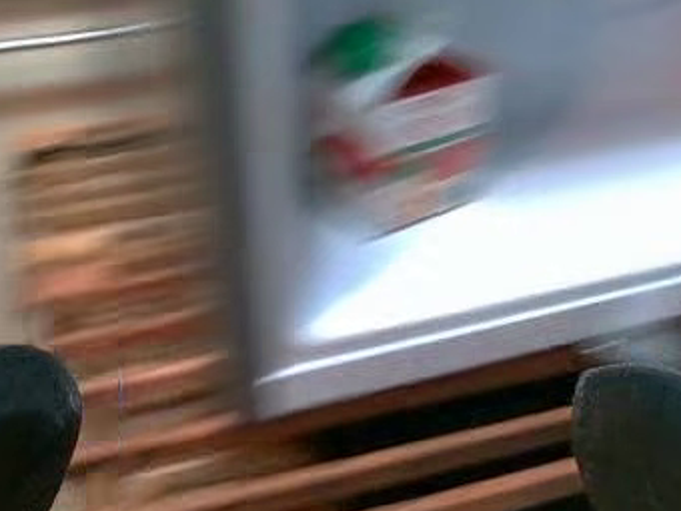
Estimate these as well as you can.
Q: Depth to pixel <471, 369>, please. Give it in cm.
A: 38.7 centimeters
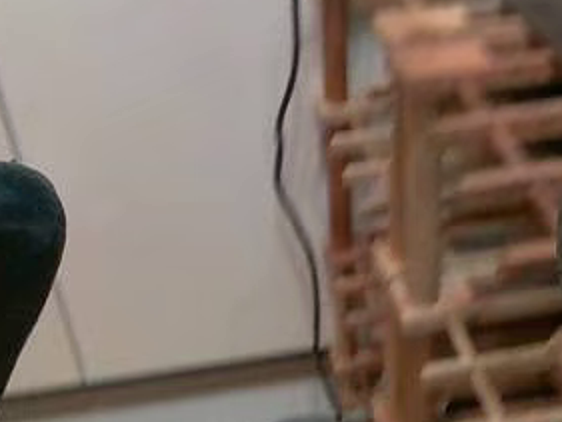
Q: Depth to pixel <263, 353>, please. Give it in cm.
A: 96.3 centimeters
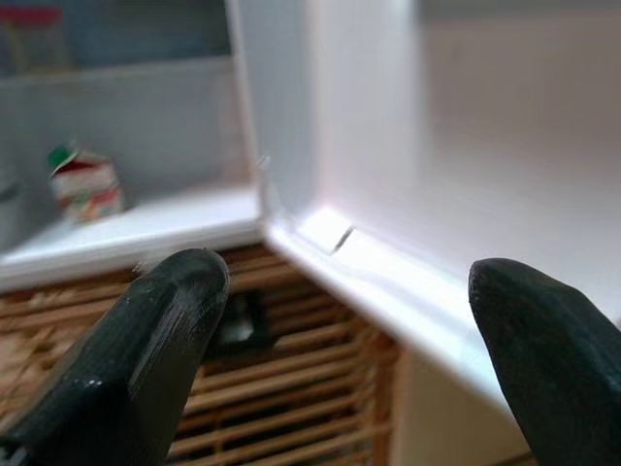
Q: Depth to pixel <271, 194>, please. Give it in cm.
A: 37.9 centimeters
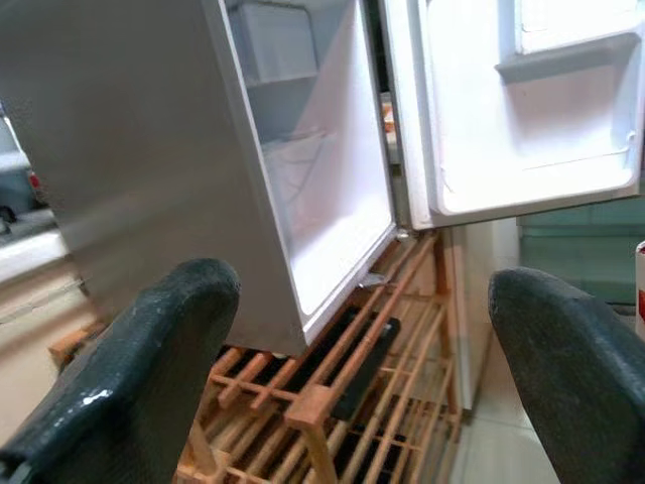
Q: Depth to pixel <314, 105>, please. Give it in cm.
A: 74.9 centimeters
